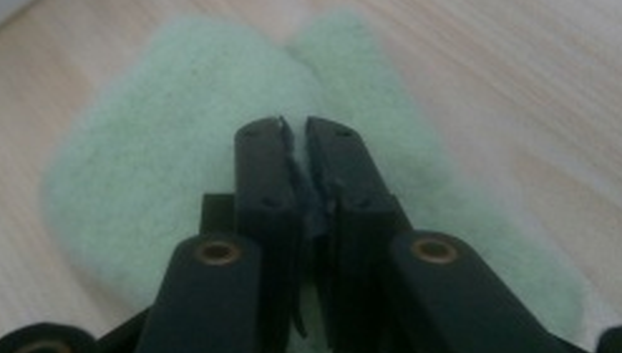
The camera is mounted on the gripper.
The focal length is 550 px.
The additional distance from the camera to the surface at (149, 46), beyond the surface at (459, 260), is 8.1 centimeters.
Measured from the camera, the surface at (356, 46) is 14.3 centimeters away.
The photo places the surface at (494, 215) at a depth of 12.3 centimeters.
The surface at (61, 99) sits 15.1 centimeters from the camera.
